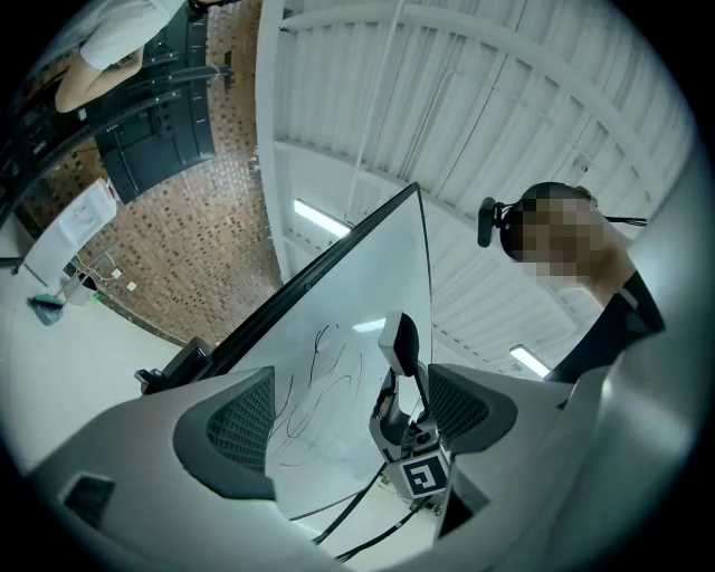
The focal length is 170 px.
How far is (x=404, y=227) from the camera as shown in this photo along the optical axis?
1.263ft

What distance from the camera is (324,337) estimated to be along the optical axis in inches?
8.54

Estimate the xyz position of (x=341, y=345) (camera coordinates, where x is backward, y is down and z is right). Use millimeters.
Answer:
(-247, 98, -20)

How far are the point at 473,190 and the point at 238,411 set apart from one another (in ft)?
5.969

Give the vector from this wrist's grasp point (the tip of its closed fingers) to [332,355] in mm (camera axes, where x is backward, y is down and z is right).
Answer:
(-124, 55, -41)

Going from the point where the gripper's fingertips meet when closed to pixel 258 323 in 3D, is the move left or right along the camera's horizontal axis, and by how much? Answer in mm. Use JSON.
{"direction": "left", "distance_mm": 99}

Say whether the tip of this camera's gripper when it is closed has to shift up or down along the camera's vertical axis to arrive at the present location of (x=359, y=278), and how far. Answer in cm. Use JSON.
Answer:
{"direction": "up", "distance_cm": 5.9}

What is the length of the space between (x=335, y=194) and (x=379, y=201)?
23.57 inches

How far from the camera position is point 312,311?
0.640ft

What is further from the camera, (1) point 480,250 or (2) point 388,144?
(1) point 480,250

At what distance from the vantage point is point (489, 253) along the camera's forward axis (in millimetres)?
1302

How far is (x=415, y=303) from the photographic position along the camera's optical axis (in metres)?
0.515

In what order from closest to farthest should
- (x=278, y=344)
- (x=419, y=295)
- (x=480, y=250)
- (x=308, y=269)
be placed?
(x=278, y=344) → (x=308, y=269) → (x=419, y=295) → (x=480, y=250)

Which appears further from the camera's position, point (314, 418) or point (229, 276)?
point (229, 276)

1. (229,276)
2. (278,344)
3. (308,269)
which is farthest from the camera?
(229,276)

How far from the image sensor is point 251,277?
284.5 cm

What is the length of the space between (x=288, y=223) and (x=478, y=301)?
3.374 meters

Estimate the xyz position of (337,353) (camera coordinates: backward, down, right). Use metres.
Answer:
(-0.243, 0.109, -0.025)

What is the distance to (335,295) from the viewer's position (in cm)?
22.4

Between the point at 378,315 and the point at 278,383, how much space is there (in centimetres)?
21.5

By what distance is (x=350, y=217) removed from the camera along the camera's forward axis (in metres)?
2.018

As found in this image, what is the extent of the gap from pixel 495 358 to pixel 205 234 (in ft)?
15.710

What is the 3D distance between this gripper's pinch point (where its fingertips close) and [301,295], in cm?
10.4

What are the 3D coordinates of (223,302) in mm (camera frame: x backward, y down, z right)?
(-2476, 350, -2255)

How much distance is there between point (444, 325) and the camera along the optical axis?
254.8 cm

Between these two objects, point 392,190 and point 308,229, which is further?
point 308,229

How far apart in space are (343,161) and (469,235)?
4.732 feet
